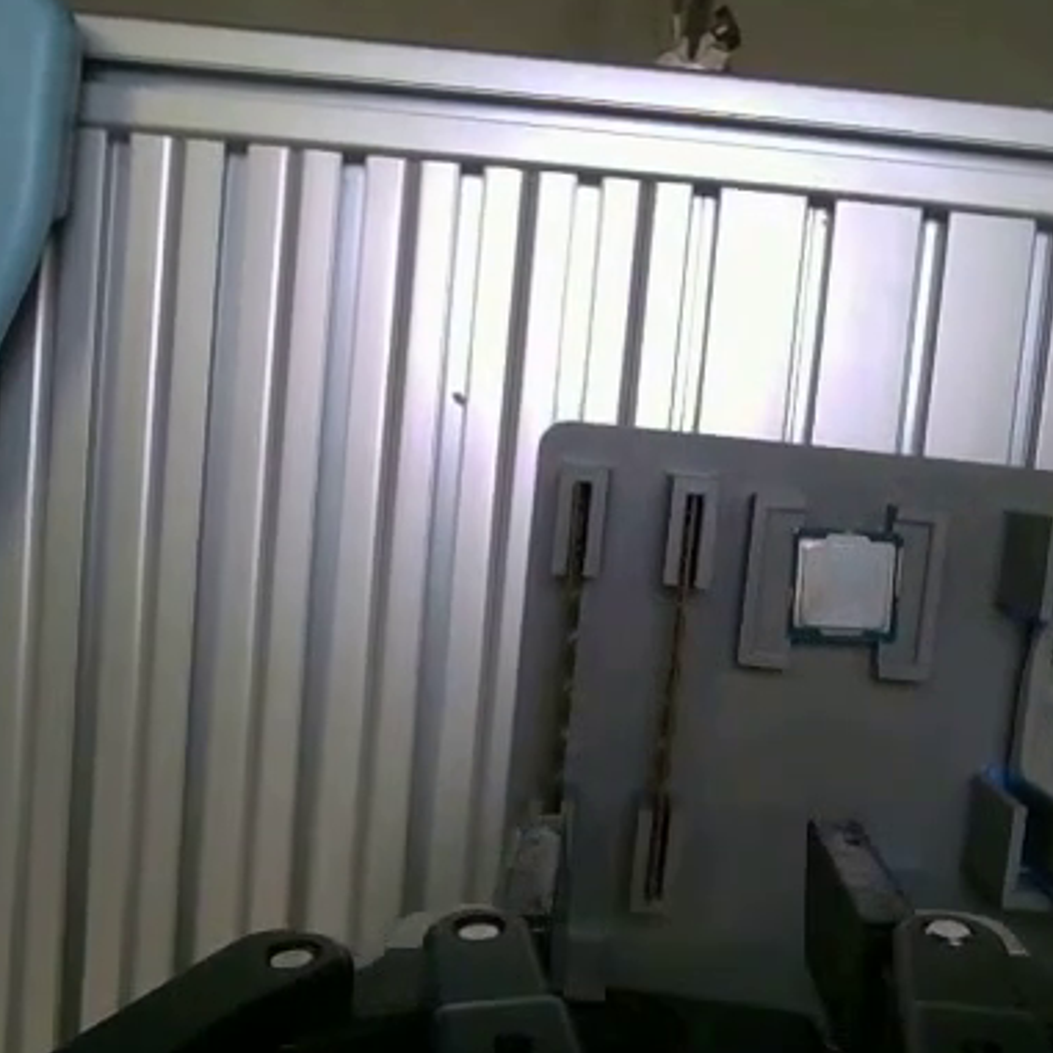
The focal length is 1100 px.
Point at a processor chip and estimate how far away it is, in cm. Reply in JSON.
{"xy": [841, 587], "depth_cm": 36.2}
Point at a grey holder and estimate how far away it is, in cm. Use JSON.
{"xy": [824, 755], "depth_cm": 37.8}
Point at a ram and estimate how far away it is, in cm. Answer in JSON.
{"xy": [667, 681], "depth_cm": 37.4}
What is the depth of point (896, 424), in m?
0.376
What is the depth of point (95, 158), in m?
0.365
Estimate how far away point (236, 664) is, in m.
0.381
